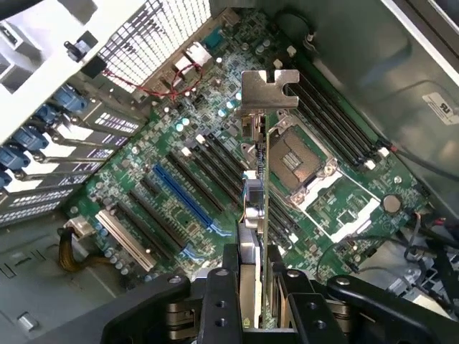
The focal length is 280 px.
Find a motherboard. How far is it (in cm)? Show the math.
Pixel: (171, 189)
Edges: (139, 281), (342, 97)
Size in the image = sqrt((342 - 139)^2 + (281 - 97)^2) = 274 px
Physical size ≈ 31.0 cm
Distance = focal length * physical size / size in the image = 280 * 31.0 / 274 = 31.7 cm
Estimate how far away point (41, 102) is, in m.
0.168
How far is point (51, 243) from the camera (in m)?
0.285
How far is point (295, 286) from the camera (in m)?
0.100
